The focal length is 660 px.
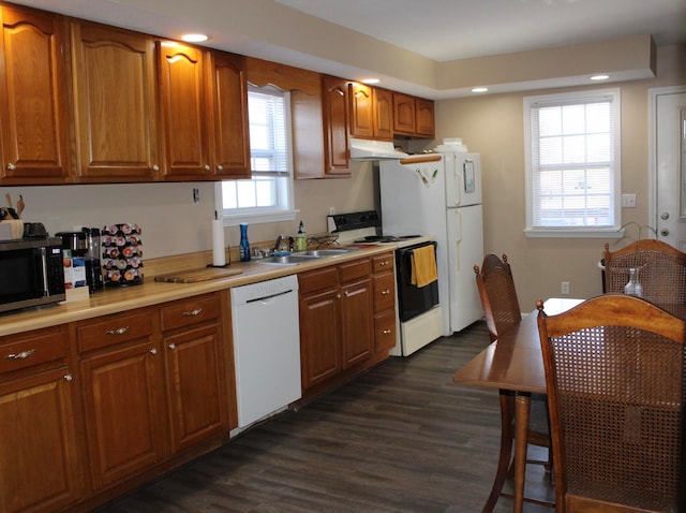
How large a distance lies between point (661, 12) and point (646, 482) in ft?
12.3

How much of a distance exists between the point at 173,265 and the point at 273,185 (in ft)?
4.14

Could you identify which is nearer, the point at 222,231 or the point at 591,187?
the point at 222,231

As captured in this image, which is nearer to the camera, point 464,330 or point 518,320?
point 518,320

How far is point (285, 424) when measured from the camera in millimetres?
3883

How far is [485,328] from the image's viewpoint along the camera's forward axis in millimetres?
6102

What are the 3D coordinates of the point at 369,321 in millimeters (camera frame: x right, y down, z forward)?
(192, 474, 4812)

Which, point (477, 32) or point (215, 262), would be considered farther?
point (477, 32)

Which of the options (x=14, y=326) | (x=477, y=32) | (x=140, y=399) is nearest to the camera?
(x=14, y=326)

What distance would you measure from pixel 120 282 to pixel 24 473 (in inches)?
44.4

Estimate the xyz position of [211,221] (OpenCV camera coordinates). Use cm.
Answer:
(-81, -22, 407)

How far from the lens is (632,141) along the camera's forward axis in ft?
18.9

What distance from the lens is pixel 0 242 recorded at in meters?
2.64

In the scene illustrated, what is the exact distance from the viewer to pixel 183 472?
3254 mm

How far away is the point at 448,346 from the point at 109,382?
10.8ft

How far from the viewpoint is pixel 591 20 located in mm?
4660

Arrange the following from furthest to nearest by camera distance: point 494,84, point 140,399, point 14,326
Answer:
1. point 494,84
2. point 140,399
3. point 14,326

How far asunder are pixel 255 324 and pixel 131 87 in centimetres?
139

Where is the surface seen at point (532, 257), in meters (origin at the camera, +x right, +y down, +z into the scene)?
(1.81, 0.01, 6.28)

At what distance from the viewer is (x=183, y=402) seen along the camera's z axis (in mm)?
3230

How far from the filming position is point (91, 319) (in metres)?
2.76

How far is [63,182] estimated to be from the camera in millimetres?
3000

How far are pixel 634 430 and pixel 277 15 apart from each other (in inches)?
118
